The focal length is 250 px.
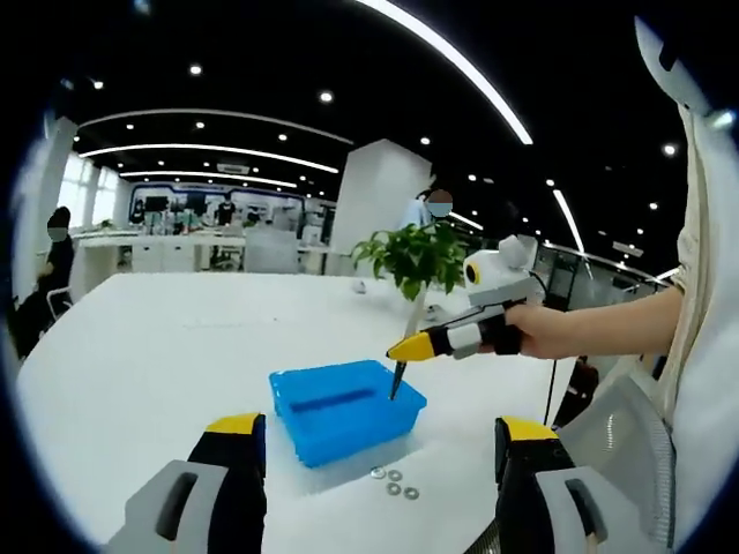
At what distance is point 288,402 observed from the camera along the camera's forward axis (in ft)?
0.939

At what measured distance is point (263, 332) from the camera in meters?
0.486

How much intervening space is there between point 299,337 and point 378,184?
287.7 cm

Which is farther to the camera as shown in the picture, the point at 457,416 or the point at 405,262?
the point at 405,262

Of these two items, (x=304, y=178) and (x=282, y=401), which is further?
(x=304, y=178)

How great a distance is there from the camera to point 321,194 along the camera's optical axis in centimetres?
495.4

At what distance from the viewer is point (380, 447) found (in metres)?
0.259

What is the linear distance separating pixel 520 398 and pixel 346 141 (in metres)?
4.087

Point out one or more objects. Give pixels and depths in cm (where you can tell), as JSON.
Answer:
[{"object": "white table", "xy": [140, 369]}, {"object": "blue container", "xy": [345, 406], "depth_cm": 31.9}, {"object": "washers", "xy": [393, 487], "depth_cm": 20.0}]

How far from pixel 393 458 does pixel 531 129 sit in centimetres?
301.5

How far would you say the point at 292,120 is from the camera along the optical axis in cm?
274.0

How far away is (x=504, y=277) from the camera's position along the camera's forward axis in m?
0.244

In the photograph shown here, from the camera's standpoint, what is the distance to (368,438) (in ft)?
0.796

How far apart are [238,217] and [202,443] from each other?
5.427 metres

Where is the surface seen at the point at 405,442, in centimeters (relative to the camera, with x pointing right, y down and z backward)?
(2.8, 18.3, -27.3)

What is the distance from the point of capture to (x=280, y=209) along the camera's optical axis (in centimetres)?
465.2

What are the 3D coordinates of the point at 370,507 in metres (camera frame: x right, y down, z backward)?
(-0.013, 0.198, -0.170)

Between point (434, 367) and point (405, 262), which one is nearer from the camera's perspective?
point (434, 367)
